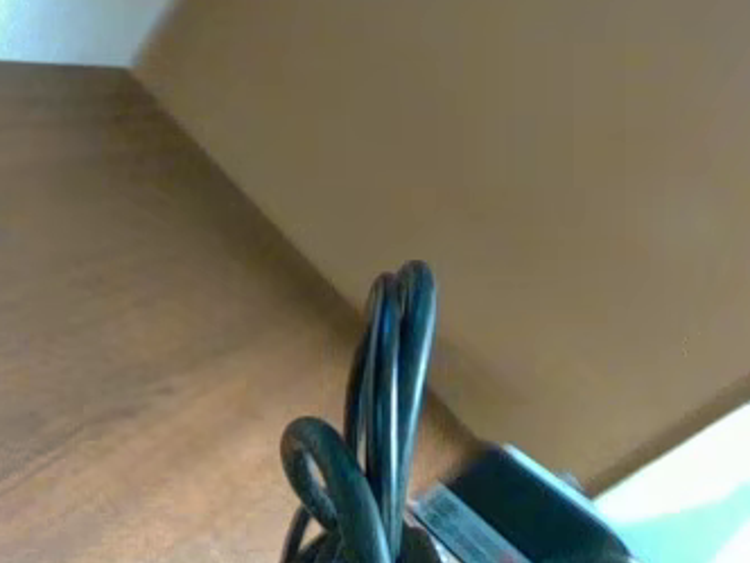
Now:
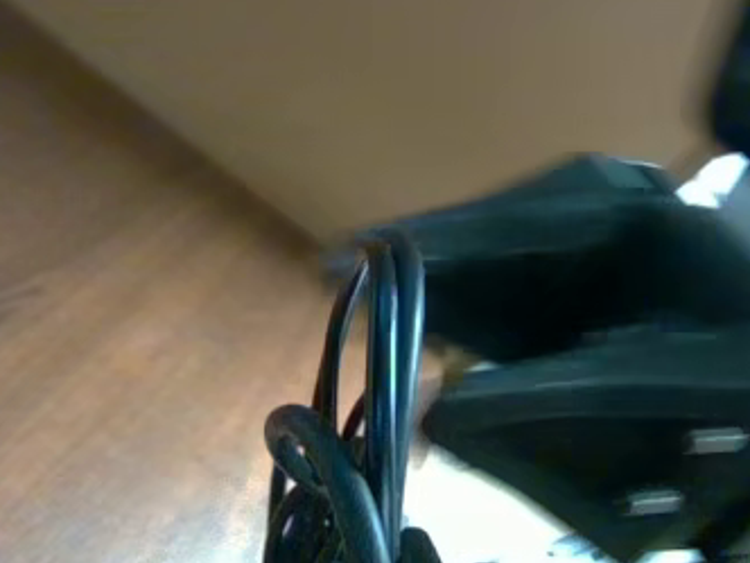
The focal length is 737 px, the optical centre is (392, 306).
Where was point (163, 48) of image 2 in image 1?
[309, 187]
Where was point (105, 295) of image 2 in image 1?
[227, 402]
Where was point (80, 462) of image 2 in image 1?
[184, 556]
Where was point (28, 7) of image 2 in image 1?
[200, 141]
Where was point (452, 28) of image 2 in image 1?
[574, 199]
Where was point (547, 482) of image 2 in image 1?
moved
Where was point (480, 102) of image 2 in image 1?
[592, 269]
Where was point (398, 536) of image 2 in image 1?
on the gripper
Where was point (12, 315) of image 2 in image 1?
[147, 409]
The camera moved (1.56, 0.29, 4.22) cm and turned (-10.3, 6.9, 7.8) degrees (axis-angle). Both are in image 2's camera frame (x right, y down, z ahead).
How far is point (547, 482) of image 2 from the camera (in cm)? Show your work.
In image 1: it moved, so can't triangulate
Estimated depth ≈ 15.3 cm
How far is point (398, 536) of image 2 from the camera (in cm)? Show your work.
In image 1: it moves with the camera, so can't triangulate
Estimated depth ≈ 8.9 cm
